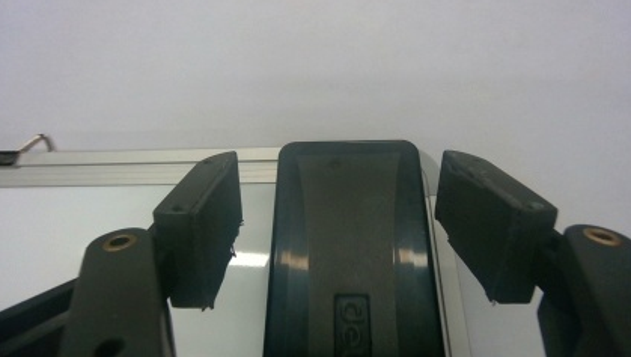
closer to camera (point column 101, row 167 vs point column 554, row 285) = point column 554, row 285
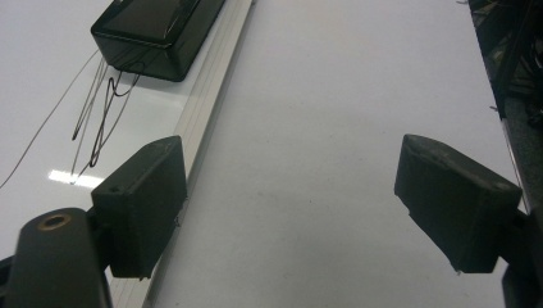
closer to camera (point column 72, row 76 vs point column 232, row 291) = point column 232, row 291
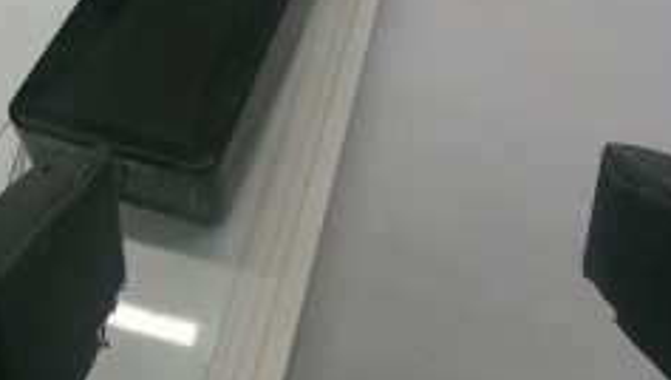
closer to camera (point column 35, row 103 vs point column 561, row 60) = point column 35, row 103
